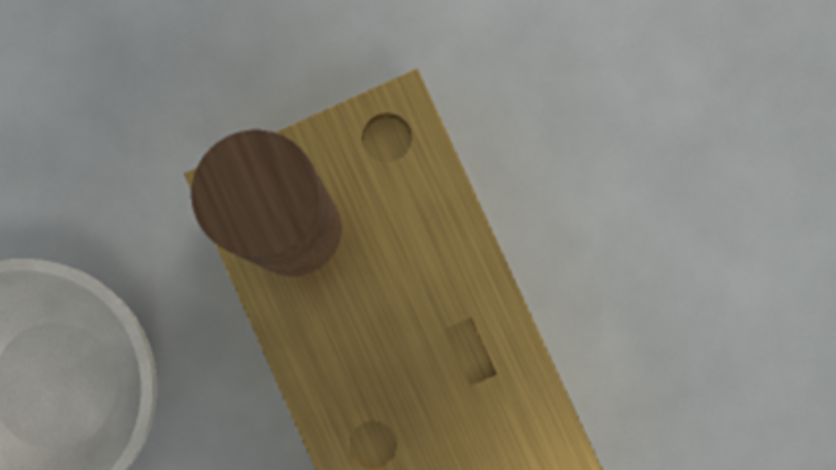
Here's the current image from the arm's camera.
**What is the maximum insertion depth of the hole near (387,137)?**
around 0.6 centimetres

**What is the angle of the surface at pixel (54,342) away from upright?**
around 90°

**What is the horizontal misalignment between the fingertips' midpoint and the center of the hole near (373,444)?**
around 0.8 centimetres

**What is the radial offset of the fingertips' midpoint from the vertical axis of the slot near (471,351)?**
around 4.2 centimetres

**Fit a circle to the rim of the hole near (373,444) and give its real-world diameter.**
around 1.7 centimetres

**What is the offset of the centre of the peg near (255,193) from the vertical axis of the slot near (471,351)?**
around 7.7 centimetres

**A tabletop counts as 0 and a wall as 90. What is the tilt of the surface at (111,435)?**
around 36°

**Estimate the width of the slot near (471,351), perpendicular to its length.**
around 1.0 centimetres

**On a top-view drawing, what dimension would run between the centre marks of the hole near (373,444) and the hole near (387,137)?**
around 11.0 centimetres

